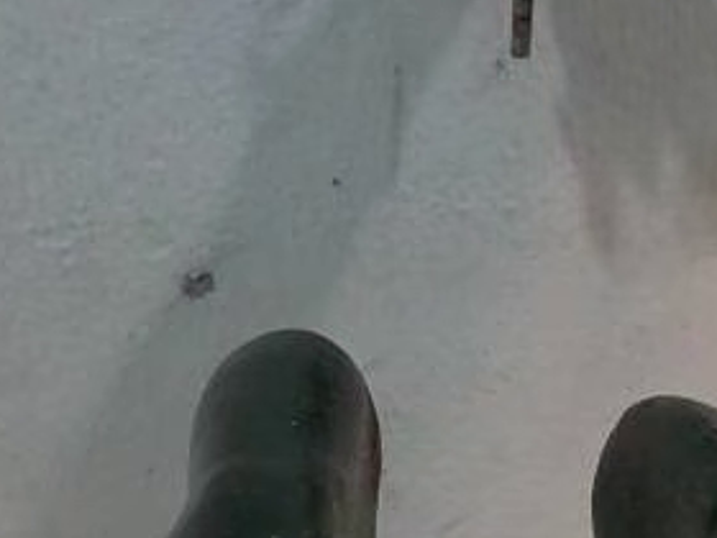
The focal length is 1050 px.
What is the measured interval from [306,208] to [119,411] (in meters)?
0.071

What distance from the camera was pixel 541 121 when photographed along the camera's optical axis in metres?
0.285

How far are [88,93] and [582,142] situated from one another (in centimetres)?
13.3

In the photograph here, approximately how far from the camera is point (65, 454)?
26.8 centimetres

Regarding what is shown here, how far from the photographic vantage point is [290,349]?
100 mm

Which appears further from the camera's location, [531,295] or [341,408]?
[531,295]

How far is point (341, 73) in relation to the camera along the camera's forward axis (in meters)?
0.263

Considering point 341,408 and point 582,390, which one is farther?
point 582,390

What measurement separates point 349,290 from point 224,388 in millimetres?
184

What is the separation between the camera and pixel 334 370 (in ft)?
0.324

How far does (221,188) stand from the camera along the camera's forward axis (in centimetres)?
26.2

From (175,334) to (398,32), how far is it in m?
0.095

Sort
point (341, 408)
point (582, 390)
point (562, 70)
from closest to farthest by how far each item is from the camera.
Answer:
point (341, 408) → point (562, 70) → point (582, 390)

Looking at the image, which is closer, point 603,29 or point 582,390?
point 603,29

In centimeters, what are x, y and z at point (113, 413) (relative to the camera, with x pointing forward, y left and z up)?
(26.9, 6.3, -3.8)

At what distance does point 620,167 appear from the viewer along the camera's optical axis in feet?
0.979

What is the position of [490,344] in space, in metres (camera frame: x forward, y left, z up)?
(0.302, -0.039, -0.023)

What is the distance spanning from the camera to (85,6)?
0.238 metres

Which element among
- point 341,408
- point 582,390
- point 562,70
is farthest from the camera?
point 582,390

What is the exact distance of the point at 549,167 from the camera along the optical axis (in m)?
0.291

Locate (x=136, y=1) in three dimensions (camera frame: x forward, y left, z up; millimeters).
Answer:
(242, 49, 59)

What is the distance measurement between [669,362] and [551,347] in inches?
1.78

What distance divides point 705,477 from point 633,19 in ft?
0.749
